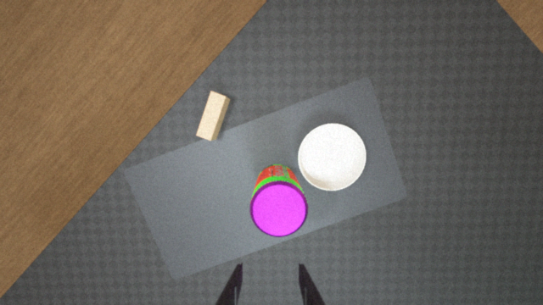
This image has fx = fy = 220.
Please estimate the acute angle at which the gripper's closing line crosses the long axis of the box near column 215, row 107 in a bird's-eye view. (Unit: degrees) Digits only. 70
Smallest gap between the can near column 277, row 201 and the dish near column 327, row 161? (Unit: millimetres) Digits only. 11
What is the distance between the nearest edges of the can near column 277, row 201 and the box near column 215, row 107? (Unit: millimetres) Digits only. 89
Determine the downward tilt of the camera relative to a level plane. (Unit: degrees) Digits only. 84
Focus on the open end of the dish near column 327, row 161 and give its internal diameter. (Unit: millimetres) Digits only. 99
